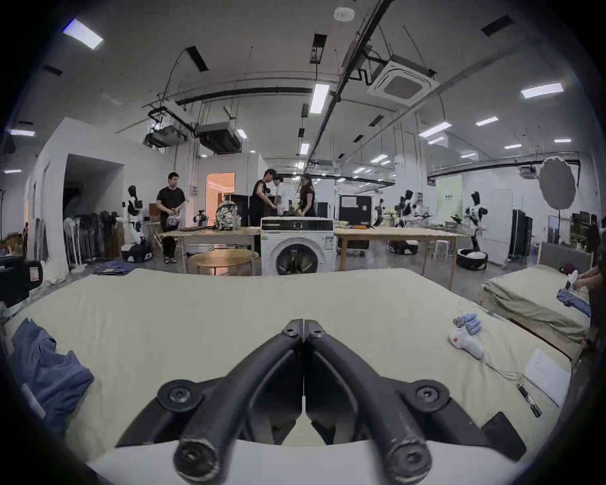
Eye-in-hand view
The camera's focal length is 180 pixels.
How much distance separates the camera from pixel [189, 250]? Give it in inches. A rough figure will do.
Its depth is about 129 inches.
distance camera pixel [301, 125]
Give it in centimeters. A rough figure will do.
That's 734 centimeters.
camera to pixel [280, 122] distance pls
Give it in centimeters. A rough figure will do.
It's roughly 706 centimeters from the lens.
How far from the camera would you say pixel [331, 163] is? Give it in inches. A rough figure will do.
I'd estimate 318 inches.
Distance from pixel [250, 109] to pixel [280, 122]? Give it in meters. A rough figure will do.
My estimate is 1.73 meters.
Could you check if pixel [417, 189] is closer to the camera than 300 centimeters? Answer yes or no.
no
